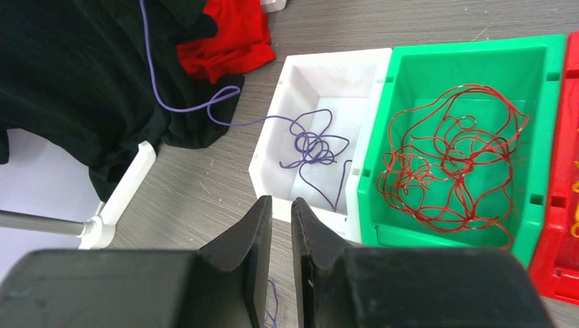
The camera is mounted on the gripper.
Operator: Please determine whether the spot at pixel (540, 244) is closer to the camera than the spot at pixel (459, 29). (Y/N)
Robot: Y
Operator: Depth of the spot at pixel (140, 20) from the viewer (centimetres)?
Robot: 30.4
Operator: Can you see whether the spot at pixel (325, 112) or the spot at pixel (399, 136) is farther from the camera?
Robot: spot at pixel (325, 112)
Operator: How far does the spot at pixel (402, 40) lie from the point of view of this shot (centimetres)?
Robot: 35.9
